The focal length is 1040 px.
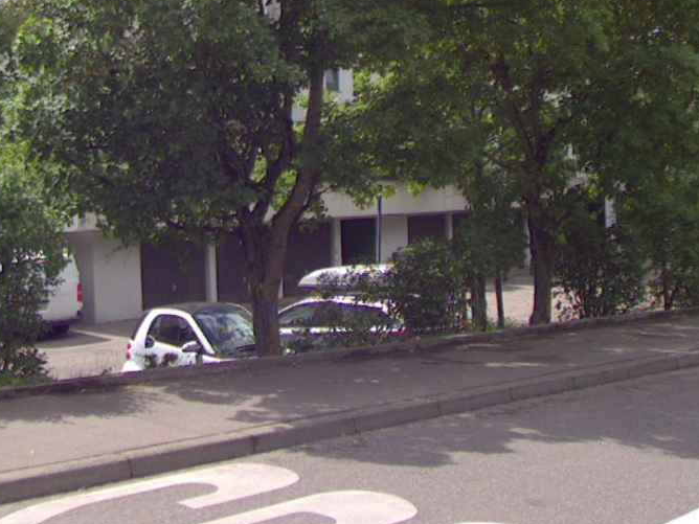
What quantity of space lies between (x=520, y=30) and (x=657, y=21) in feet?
14.8

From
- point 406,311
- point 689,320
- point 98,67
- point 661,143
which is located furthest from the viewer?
point 661,143

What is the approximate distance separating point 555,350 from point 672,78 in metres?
3.84

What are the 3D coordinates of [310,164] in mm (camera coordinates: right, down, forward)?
(-425, -969, 10756)

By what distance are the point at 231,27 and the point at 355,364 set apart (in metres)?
3.26

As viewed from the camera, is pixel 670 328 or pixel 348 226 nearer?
pixel 670 328

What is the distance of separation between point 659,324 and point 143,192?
7143 mm

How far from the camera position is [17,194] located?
7568mm

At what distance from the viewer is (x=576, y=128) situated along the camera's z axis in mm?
16209

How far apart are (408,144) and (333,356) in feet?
9.45

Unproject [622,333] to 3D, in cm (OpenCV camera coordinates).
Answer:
(303, 77, 1275)

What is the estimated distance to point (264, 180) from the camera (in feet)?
36.9

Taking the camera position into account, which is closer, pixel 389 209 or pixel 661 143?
pixel 661 143

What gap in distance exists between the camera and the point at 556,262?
15.6 meters

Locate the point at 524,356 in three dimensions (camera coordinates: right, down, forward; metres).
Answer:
(1.62, 0.86, 10.55)

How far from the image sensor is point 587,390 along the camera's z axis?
9358 millimetres

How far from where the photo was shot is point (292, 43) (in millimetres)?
10157

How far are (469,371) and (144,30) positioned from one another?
13.1 feet

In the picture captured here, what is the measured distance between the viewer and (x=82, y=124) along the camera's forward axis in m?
9.13

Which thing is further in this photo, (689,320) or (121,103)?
(689,320)

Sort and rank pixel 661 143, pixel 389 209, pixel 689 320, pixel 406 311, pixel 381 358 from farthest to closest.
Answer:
pixel 389 209, pixel 661 143, pixel 689 320, pixel 406 311, pixel 381 358

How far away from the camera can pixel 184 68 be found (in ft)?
30.5

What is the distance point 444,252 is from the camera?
1227 cm
